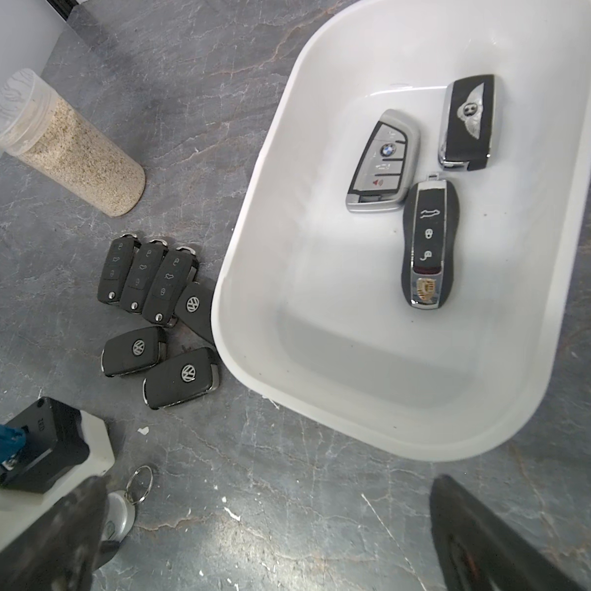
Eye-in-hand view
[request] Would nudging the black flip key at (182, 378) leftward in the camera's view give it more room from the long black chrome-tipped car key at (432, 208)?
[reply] Yes.
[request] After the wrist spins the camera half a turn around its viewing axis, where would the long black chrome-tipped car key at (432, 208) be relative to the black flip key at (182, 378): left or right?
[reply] Left.
